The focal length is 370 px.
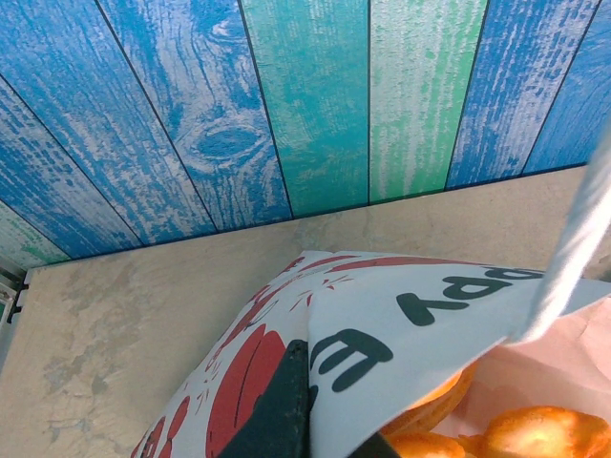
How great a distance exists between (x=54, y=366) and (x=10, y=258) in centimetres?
16.9

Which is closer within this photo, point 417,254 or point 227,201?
point 417,254

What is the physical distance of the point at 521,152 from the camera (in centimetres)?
42.4

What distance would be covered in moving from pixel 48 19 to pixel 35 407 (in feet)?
1.11

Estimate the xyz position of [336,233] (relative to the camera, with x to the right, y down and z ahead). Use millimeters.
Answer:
(33, 4, 420)

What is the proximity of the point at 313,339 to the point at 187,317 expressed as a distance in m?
0.33

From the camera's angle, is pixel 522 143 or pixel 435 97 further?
pixel 522 143

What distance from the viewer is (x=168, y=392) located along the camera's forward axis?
1.132ft

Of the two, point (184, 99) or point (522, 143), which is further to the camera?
point (522, 143)

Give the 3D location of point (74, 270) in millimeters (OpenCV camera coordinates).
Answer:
(-274, 48, 436)

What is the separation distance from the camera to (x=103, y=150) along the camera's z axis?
34.9 centimetres

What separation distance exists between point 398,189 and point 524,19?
7.97 inches

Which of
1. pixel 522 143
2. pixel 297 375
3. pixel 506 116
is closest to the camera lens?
pixel 297 375

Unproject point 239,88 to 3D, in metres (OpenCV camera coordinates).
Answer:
(-0.059, -0.122, 0.320)

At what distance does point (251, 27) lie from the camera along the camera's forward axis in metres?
0.28

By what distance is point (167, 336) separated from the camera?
37.6 cm

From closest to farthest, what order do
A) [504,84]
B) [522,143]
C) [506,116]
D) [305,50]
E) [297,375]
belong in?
1. [297,375]
2. [305,50]
3. [504,84]
4. [506,116]
5. [522,143]

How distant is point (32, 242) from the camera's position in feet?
1.43

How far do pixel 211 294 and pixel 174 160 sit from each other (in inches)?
5.64

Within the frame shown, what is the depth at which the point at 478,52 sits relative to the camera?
0.32m

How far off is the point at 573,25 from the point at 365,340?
0.37 metres

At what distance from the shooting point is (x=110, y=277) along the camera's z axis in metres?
0.42

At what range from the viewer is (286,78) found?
31.8 cm
